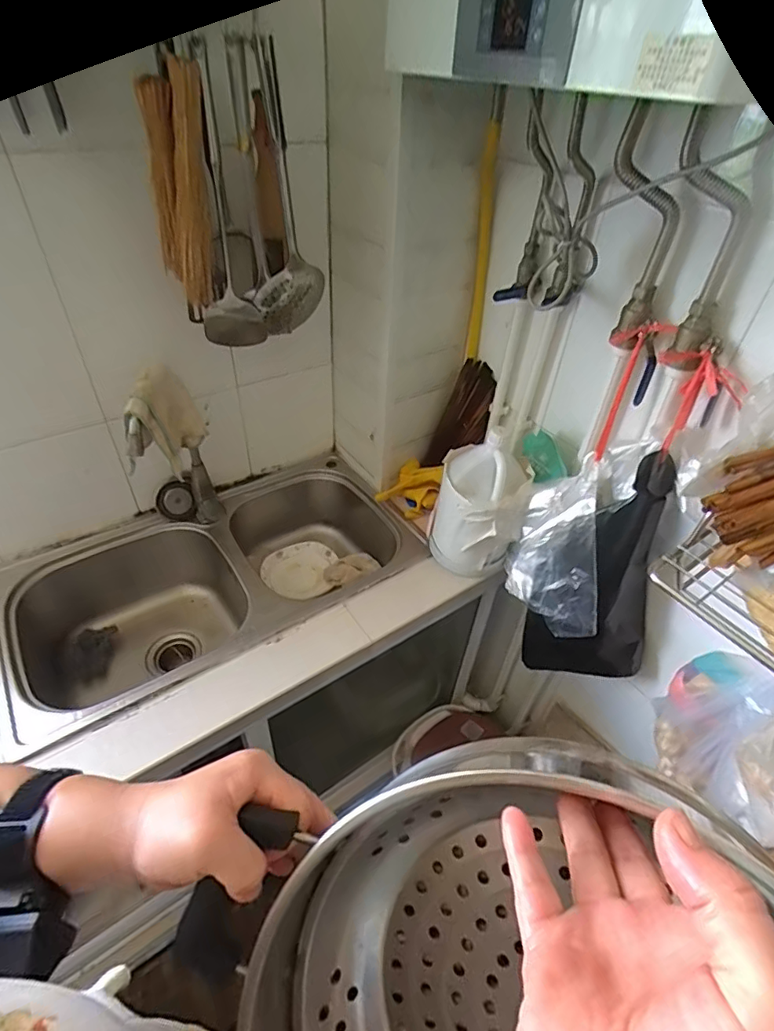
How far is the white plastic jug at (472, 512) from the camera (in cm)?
92.6
